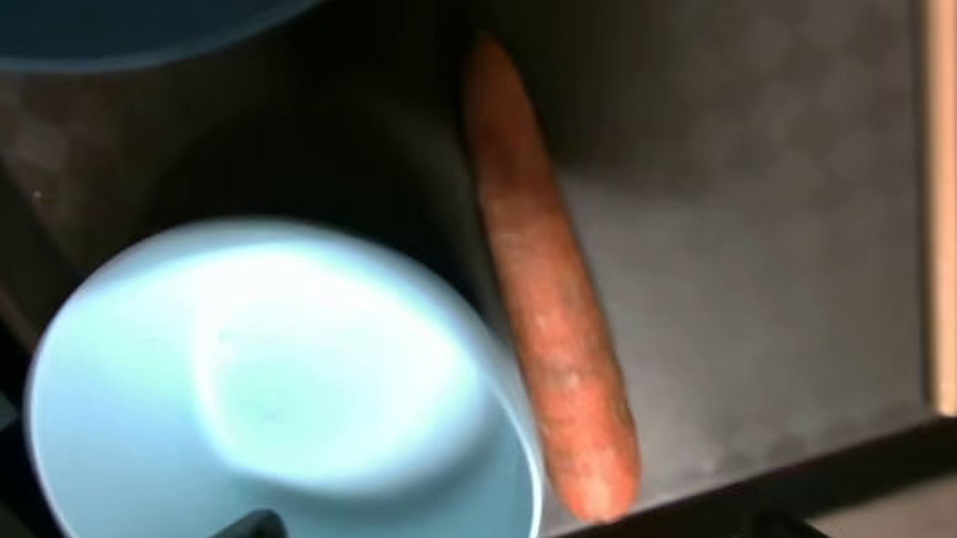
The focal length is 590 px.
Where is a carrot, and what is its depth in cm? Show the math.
Location: (573, 376)
Edge pixels: (502, 289), (585, 268)
Size in pixels = √((585 - 502)² + (289 - 268)²) = 86 px
Actual size ≈ 2.2 cm
Distance from the camera = focal length · actual size / size in pixels = 590 · 2.2 / 86 = 15.1 cm
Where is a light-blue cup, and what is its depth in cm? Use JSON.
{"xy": [274, 372], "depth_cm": 17.2}
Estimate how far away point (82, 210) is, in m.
0.16
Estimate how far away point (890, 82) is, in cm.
15.2
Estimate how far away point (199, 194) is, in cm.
16.1
